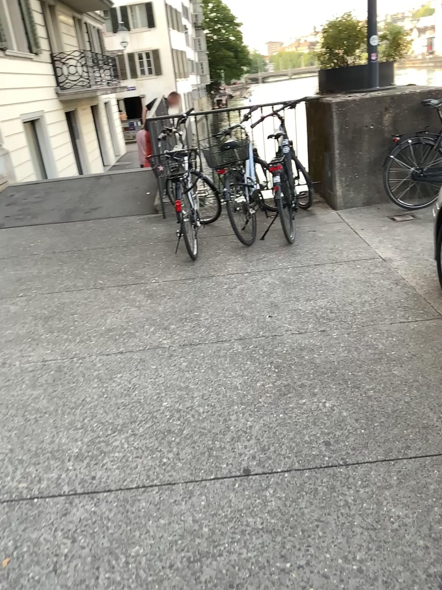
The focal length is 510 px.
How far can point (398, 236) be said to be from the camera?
4.49m

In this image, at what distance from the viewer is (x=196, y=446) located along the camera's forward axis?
7.25 ft

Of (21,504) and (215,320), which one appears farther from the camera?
(215,320)

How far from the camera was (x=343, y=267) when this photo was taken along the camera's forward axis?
3.95 metres

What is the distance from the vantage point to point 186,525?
5.97 ft

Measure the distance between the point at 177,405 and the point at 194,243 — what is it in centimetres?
226

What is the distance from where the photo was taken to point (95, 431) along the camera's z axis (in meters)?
2.36

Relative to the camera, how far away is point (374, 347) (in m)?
2.81

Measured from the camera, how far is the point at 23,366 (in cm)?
301

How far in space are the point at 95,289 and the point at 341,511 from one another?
2.79 meters

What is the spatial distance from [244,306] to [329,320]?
0.61 meters

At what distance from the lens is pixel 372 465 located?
2.00 metres

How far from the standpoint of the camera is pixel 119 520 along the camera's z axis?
1.87 metres

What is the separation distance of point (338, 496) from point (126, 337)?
69.3 inches

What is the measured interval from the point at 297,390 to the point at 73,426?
42.5 inches

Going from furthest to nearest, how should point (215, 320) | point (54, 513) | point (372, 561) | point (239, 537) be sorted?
point (215, 320) → point (54, 513) → point (239, 537) → point (372, 561)

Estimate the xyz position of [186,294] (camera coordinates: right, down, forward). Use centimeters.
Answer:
(-25, -1, 379)

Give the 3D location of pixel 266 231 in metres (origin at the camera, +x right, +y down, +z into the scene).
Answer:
(0.44, -0.61, 4.92)

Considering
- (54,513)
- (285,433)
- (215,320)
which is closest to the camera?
(54,513)

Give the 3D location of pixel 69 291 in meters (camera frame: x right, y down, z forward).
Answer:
(-1.21, -0.02, 4.08)

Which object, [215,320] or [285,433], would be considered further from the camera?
[215,320]

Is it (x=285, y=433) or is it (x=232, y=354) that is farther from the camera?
(x=232, y=354)

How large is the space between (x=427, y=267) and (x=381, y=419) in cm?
185
